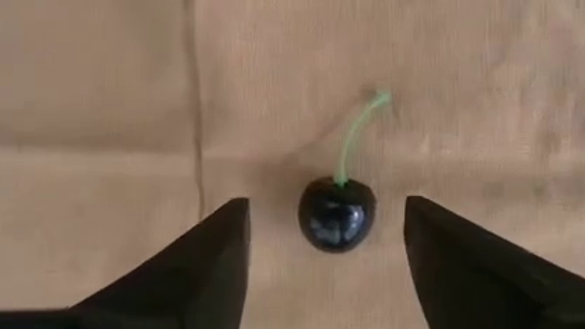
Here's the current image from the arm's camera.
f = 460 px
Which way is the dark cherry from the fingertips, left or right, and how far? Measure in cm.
right: 0.4 cm
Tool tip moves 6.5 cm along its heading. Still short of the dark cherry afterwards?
no
